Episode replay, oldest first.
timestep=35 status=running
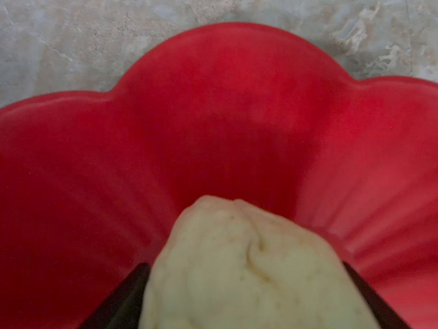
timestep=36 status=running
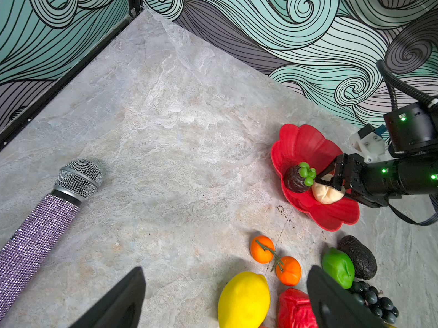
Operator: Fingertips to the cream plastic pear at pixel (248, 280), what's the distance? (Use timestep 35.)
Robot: 2.8 cm.
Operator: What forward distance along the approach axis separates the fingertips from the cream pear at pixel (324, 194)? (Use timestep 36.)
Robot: 27.4 cm.
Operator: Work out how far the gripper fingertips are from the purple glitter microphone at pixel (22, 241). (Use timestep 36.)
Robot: 25.1 cm.
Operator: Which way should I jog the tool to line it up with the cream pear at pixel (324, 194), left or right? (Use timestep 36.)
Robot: Right.
